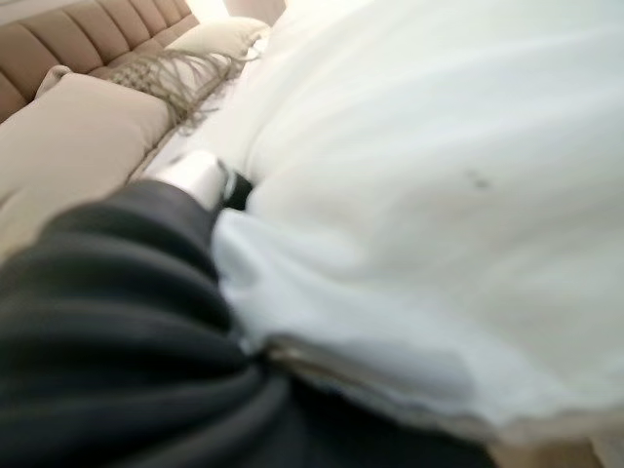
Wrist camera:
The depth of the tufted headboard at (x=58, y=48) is 93.3 cm.
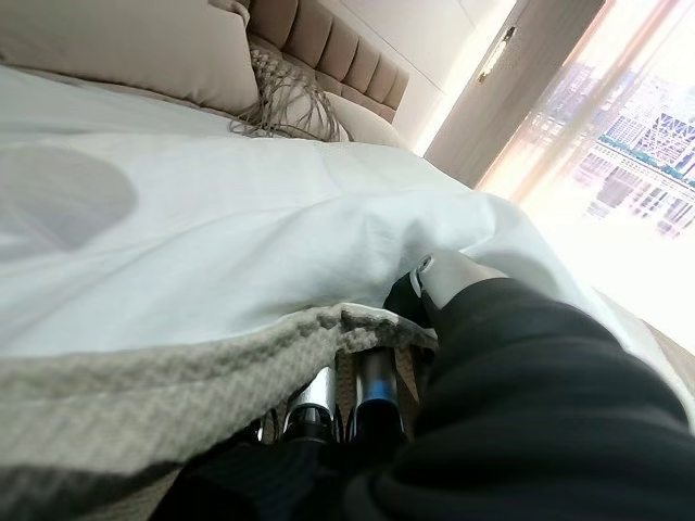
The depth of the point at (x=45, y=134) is 46.2 cm.
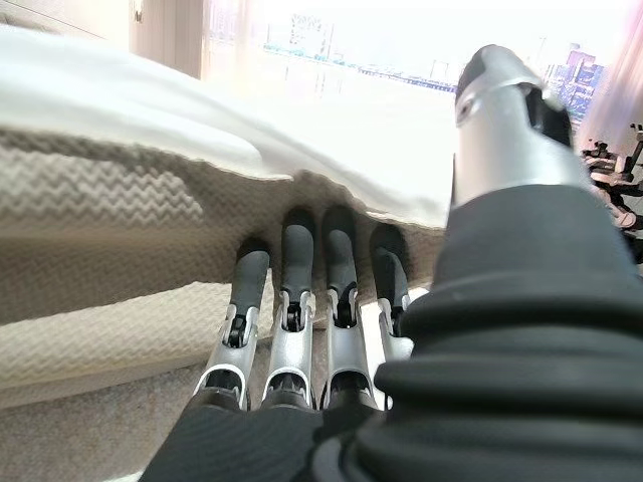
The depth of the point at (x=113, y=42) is 204.4 cm.
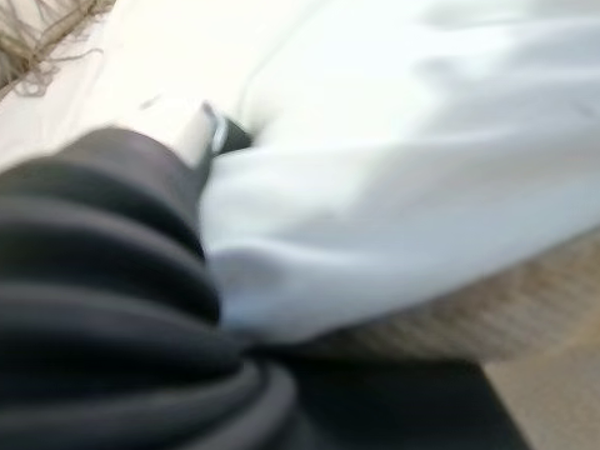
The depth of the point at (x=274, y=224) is 8.0 cm.
